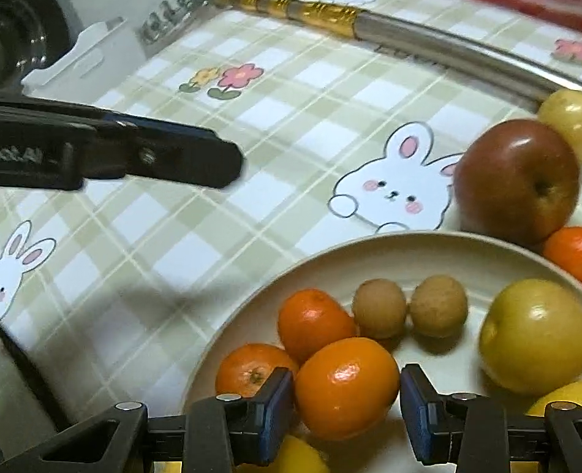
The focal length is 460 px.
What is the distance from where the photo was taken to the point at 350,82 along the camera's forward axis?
357mm

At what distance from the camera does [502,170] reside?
193 millimetres

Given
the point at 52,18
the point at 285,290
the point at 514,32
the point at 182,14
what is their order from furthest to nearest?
1. the point at 52,18
2. the point at 182,14
3. the point at 514,32
4. the point at 285,290

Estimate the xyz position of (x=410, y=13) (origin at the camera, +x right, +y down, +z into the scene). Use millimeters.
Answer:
(116, -232, 421)

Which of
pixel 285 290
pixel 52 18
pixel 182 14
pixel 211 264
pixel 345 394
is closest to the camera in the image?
pixel 345 394

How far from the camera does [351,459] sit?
179 mm

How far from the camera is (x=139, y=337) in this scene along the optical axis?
10.02 inches

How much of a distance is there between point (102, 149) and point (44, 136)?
0.023 metres

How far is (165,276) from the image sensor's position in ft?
0.910

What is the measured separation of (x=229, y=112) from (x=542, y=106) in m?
0.240

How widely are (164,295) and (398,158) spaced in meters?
0.169

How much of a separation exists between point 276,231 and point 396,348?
106 millimetres

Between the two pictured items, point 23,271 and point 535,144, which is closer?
point 535,144

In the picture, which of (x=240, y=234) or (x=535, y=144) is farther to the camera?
(x=240, y=234)

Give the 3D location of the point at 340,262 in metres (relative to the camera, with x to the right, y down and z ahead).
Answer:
(0.024, 0.013, 0.221)

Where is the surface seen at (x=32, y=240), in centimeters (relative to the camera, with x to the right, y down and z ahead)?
(-22.1, -0.1, 34.6)

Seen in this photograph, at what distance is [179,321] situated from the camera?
25.3 cm

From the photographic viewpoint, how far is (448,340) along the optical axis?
7.81 inches

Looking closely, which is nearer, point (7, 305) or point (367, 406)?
point (367, 406)

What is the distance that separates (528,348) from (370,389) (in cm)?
6.6

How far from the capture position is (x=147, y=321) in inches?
10.23

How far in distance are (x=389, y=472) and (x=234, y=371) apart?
78mm

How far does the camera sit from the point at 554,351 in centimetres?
14.5
